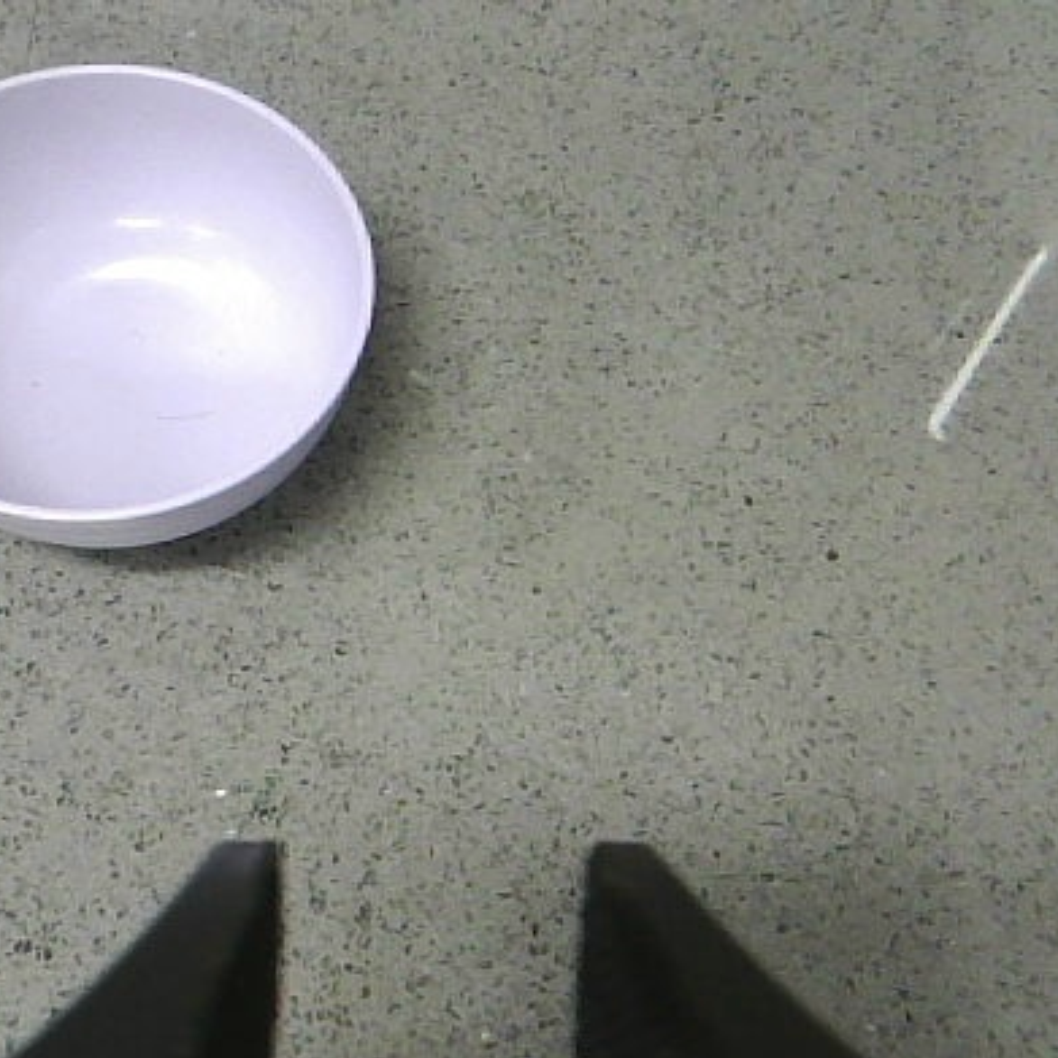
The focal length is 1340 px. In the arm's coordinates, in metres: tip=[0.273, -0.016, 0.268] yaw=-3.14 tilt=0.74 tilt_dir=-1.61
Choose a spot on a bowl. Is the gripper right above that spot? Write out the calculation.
Bowl: at (93, 290)
Going straight down, the gripper lands at: (374, 1056)
Offset right in the picture ≈ -0.085 m
Offset up in the picture ≈ 0.201 m
Picture right, in the arm's axes = (cos(yaw), sin(yaw)) = (cos(-3.14), sin(-3.14)) = (-1.000, -0.002)
Picture up, in the arm's axes = (-sin(yaw), cos(yaw)) = (0.002, -1.000)
Move = offset right · picture right + offset up · picture up = -0.085 · (-1.000, -0.002) + 0.201 · (0.002, -1.000) = (0.085, -0.201) m
New position = tip + move = (0.273, -0.016) + (0.085, -0.201) = (0.358, -0.217) m
Length of the move = √(0.085² + (-0.201)²) = 0.218 m
Lined up (within 0.02 m)? 0.218 ≥ 0.02, so no
